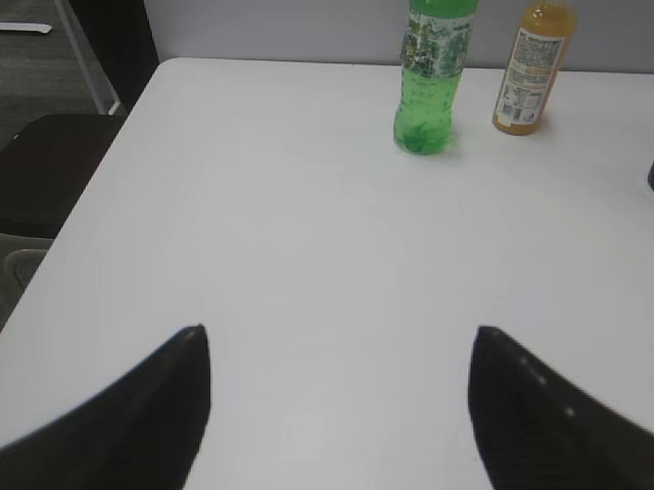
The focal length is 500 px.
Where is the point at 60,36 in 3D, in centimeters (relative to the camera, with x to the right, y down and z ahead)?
(-126.6, -91.6, 238.1)

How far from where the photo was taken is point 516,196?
521 millimetres

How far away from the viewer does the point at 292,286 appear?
0.440 metres

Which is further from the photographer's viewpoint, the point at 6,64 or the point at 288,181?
the point at 6,64

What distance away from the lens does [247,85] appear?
2.206 feet

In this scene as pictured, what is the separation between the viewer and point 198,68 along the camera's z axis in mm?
702

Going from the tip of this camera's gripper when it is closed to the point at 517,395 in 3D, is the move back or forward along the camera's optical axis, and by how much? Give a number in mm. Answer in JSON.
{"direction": "back", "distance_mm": 26}

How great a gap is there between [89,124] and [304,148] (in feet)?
2.111

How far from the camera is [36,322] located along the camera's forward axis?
41.4 centimetres

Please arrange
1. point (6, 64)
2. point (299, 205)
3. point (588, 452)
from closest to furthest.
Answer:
point (588, 452) → point (299, 205) → point (6, 64)

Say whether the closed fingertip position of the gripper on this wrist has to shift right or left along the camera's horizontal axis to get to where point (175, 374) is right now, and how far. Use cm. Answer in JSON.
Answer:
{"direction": "left", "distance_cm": 3.2}

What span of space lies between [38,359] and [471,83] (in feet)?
1.925

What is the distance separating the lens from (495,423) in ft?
0.342

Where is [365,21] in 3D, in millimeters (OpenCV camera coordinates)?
(47, -278, 669)

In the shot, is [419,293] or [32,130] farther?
[32,130]

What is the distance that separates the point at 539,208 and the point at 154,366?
48.2 centimetres

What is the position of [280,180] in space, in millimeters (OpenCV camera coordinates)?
(-53, -55, 538)

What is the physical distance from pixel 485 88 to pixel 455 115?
0.268 ft

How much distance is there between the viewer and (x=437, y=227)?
1.610 ft

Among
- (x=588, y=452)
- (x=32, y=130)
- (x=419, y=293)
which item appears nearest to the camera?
(x=588, y=452)

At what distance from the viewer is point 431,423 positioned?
0.356 metres

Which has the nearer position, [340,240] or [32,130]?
[340,240]

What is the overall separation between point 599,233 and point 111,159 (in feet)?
1.683

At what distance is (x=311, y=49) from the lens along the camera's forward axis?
0.703m

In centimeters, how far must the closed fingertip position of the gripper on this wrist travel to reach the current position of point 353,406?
26.3

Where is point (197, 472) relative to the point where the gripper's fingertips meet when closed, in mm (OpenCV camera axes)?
(-89, 127, 214)
